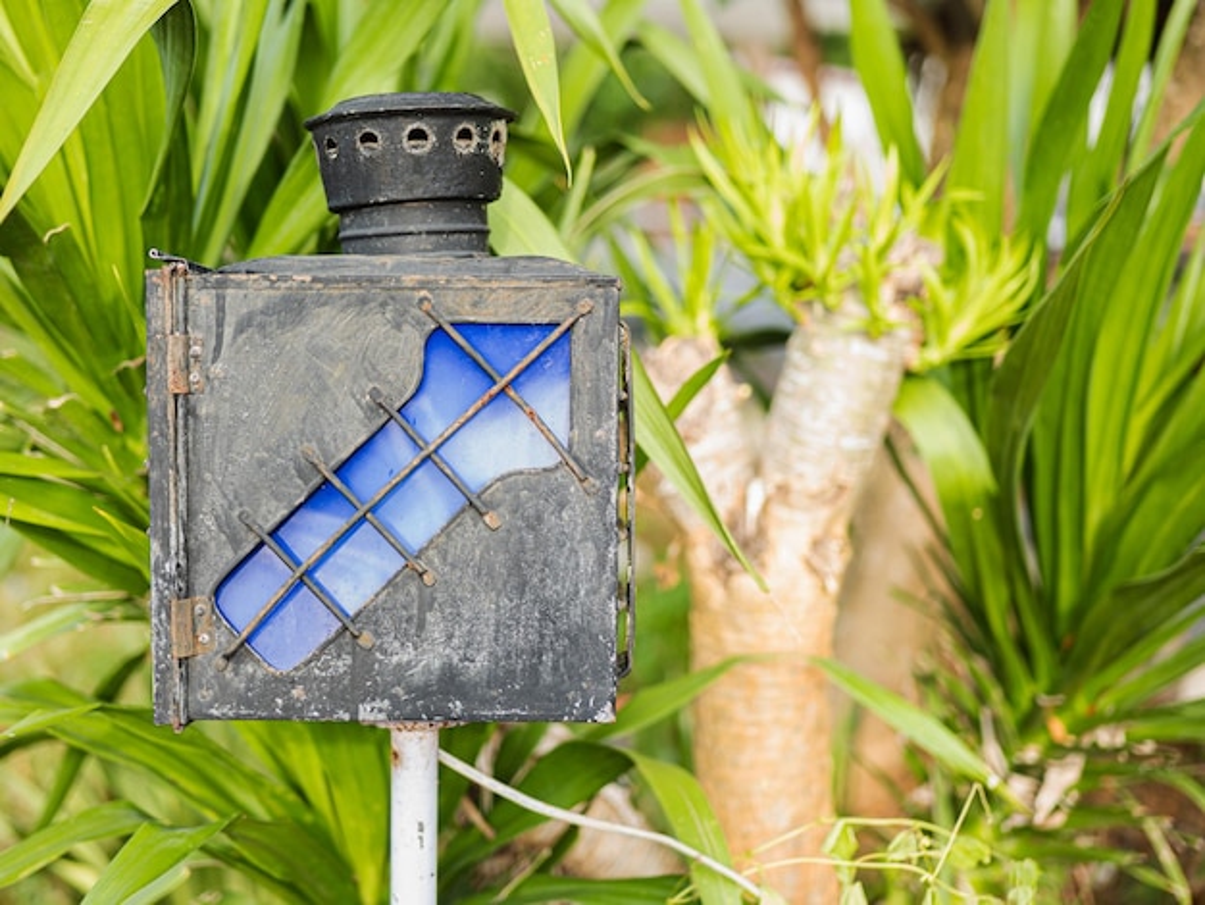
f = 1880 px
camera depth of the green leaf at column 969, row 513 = 131.2 cm.
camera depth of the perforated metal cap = 95.8 cm.
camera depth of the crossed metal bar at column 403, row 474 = 93.4 cm.
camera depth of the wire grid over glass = 94.4 cm.
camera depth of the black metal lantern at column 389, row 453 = 94.4 cm.
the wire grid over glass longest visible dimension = 25.7 cm.
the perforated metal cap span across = 9.2 cm.
